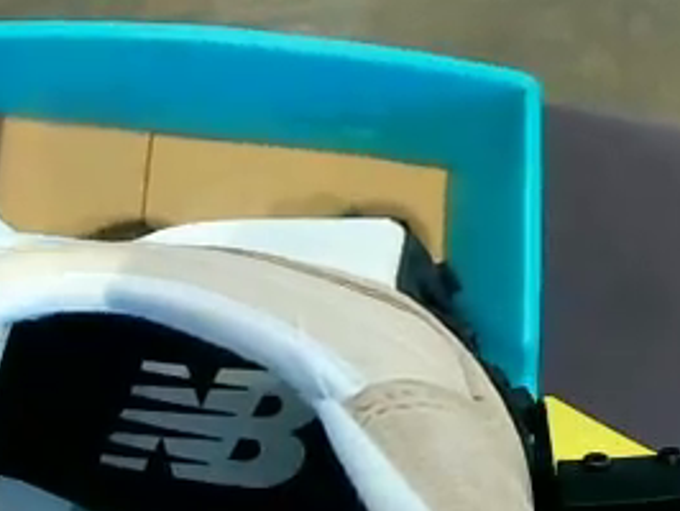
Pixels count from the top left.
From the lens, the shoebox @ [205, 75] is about 0.258 meters away.
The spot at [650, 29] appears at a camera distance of 1.246 meters.
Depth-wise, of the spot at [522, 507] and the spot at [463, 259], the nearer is the spot at [522, 507].
